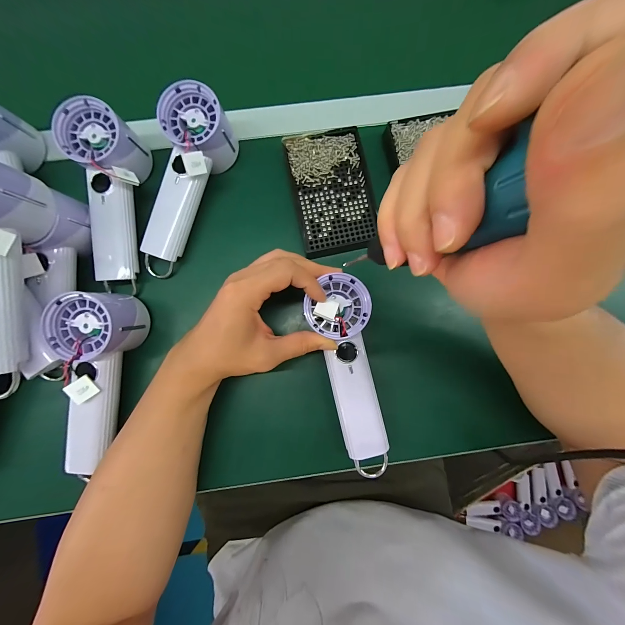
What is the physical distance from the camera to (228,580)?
37.7cm

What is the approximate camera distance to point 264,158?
339 millimetres

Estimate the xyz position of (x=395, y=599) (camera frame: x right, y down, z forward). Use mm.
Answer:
(78, 268, 251)

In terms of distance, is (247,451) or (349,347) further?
(247,451)

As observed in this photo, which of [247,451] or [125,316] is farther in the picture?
[247,451]

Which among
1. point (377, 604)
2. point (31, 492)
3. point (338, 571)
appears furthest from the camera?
point (31, 492)

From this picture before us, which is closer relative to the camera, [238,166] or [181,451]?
[181,451]

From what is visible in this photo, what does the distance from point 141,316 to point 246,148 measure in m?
0.230

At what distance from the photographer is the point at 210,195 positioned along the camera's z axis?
320 mm

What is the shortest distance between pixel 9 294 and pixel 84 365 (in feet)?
0.268

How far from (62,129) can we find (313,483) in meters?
0.523

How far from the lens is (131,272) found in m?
0.288

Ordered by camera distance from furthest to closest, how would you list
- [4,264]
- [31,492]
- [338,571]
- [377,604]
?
[31,492]
[338,571]
[377,604]
[4,264]

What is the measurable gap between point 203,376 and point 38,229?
20.3 centimetres

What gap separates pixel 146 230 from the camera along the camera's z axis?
0.957 feet

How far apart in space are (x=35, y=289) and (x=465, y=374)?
1.470 ft

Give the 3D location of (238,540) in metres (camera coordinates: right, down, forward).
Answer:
(-0.112, 0.346, 0.410)

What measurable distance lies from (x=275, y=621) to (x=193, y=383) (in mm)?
231

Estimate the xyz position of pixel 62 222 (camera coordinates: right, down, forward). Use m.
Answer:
(-0.241, -0.087, 0.260)

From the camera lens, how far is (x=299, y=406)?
0.300 m

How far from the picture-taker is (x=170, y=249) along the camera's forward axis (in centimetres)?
28.8

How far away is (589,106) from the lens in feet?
0.175

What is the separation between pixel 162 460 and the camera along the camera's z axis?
227mm
